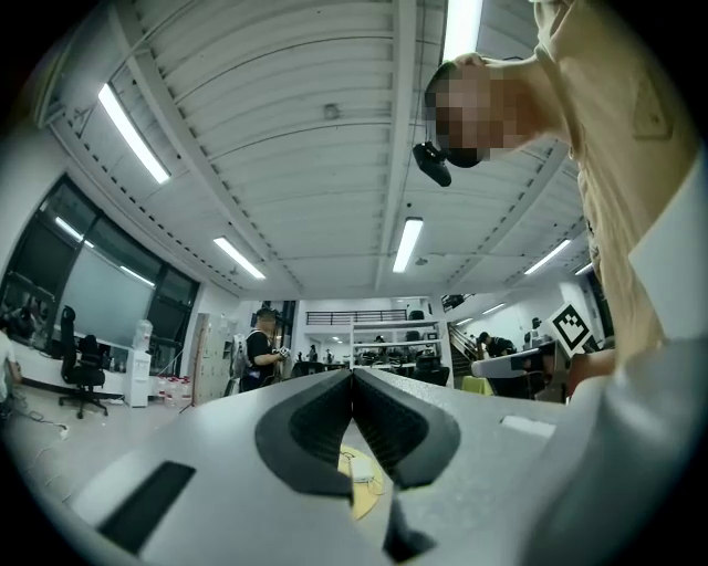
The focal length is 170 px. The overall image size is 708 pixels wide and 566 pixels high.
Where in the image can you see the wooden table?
(362, 503)

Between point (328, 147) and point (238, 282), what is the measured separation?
411.7cm

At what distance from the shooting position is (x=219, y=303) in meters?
3.653

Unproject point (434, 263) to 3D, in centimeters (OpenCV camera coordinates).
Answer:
(168.8, -45.2, 332.4)

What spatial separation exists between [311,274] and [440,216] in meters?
2.811

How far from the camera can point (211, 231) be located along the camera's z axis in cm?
225.9

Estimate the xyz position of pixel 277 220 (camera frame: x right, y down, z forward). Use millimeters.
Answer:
(-1105, -930, 2203)

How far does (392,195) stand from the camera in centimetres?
170.9

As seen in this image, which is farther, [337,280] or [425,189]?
[337,280]

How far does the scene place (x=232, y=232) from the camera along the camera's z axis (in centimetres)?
234.5

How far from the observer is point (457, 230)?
240.4 cm

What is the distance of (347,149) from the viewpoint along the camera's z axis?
138.8 cm

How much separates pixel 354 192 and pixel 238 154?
4.496 ft

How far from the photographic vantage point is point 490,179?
1.530 meters

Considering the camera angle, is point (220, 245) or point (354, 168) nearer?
point (354, 168)

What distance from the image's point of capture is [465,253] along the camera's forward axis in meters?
2.903

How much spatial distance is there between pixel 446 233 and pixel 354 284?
244.3 centimetres

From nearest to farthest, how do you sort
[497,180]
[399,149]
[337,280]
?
1. [399,149]
2. [497,180]
3. [337,280]
